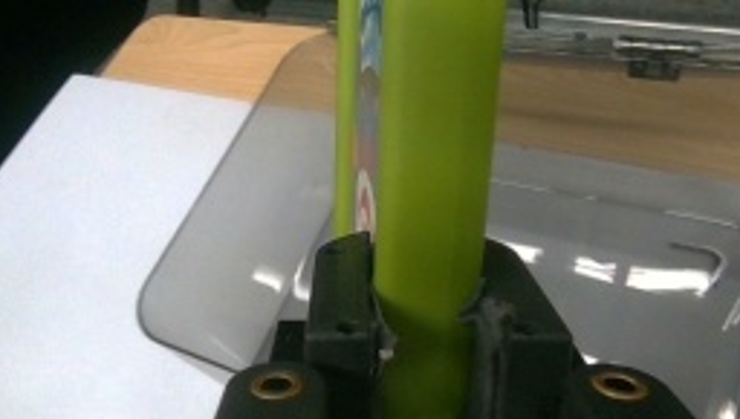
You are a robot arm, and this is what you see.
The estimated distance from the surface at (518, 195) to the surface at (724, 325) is 12 cm.
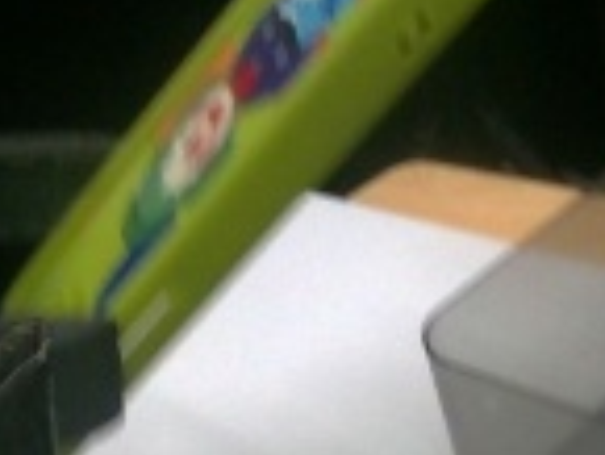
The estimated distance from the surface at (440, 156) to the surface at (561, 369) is 125 cm.
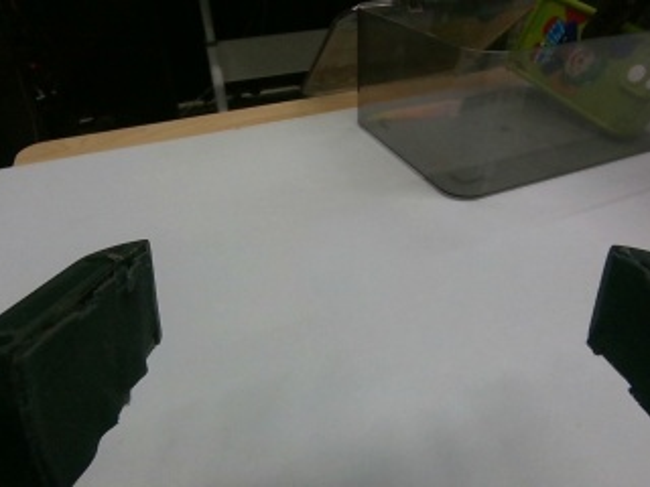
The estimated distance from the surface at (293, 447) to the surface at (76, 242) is 20 cm.
